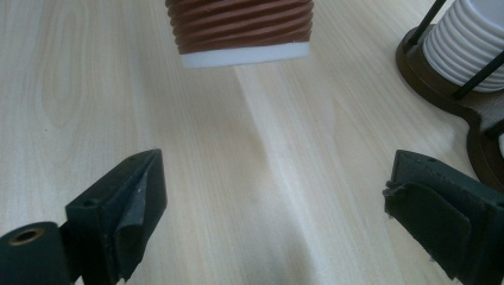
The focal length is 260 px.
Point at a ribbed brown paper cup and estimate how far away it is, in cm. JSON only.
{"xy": [230, 32], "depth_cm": 9.4}
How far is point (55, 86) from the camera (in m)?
0.189
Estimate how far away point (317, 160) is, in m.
0.177
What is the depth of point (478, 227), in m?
0.061
